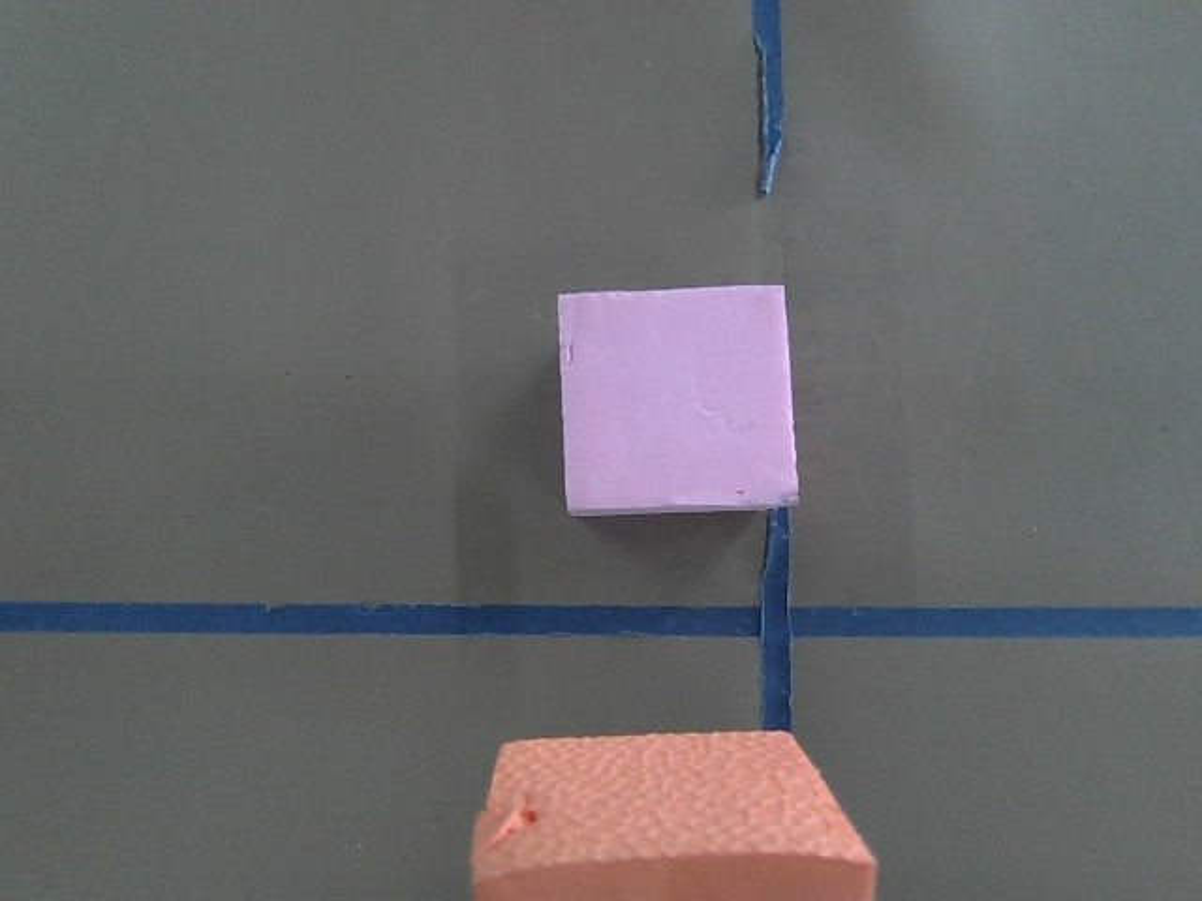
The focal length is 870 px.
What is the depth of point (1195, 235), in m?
0.301
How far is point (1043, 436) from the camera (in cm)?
29.3
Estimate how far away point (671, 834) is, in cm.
11.3
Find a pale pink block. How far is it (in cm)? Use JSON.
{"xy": [678, 397], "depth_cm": 23.5}
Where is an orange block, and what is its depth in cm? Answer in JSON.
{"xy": [675, 819], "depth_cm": 11.7}
